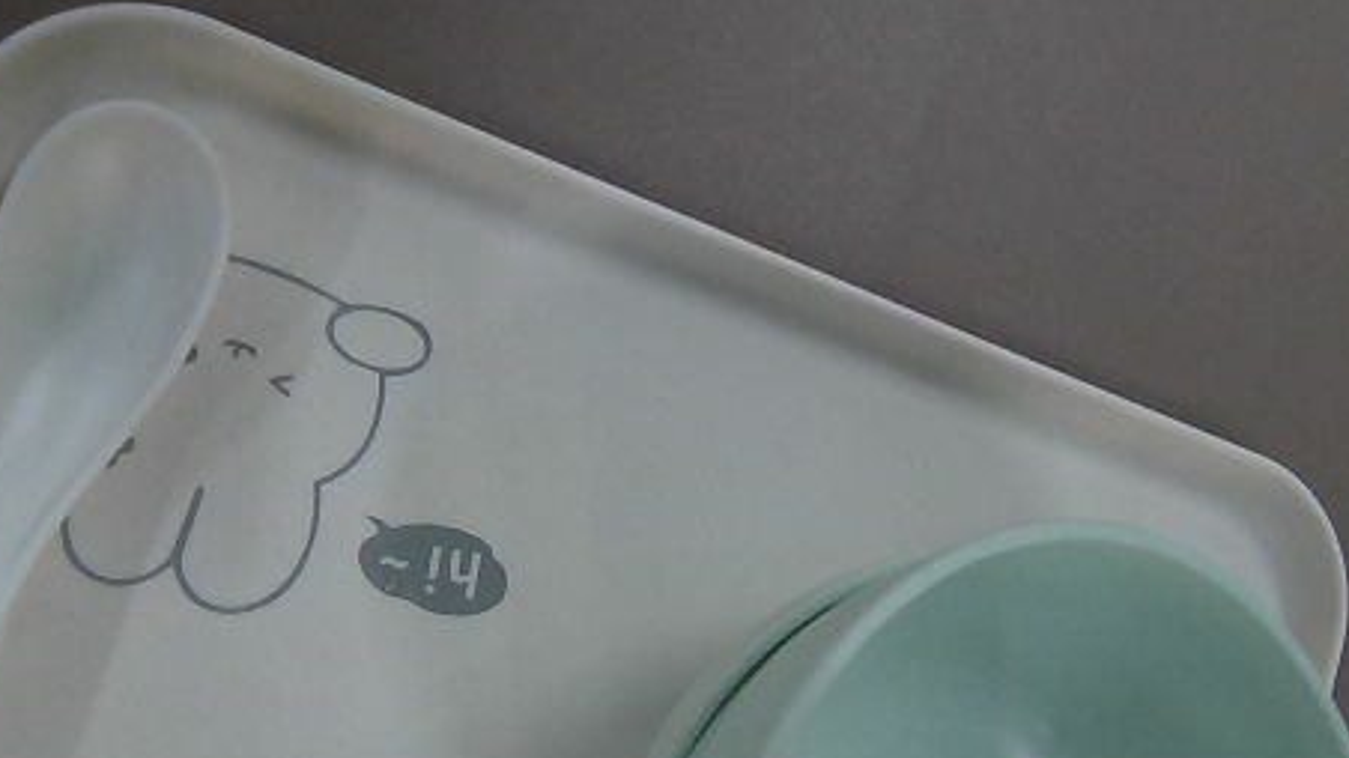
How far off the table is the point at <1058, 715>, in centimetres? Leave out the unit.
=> 1.9
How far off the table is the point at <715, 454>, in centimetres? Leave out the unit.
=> 0.0
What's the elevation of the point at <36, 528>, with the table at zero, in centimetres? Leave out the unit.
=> 1.5
